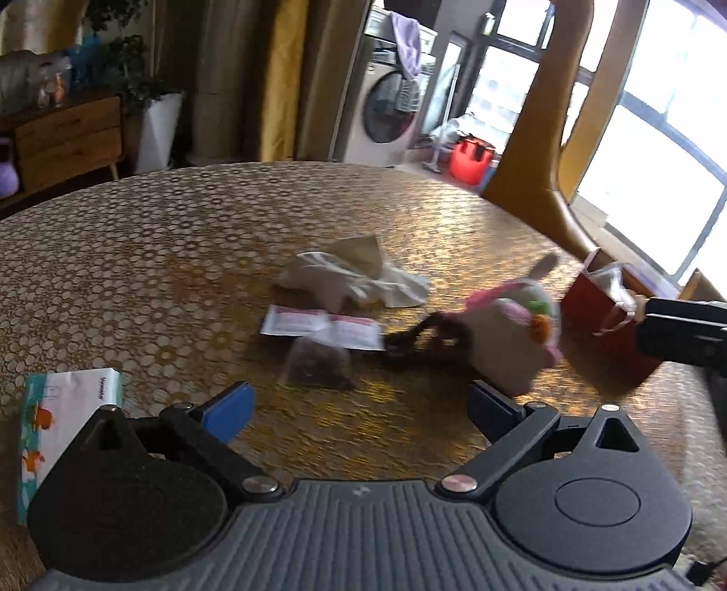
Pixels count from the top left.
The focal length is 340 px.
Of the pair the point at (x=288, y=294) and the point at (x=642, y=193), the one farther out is the point at (x=642, y=193).
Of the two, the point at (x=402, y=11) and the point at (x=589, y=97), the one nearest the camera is the point at (x=589, y=97).
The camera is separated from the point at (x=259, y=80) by 1195 millimeters.
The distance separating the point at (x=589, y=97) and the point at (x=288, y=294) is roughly 1046 millimeters.
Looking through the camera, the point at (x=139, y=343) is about 225 millimeters away.
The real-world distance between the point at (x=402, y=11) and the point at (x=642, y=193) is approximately 2008 millimeters.
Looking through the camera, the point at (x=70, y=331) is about 209 millimeters away.
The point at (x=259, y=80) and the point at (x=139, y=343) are 1411 millimeters apart.
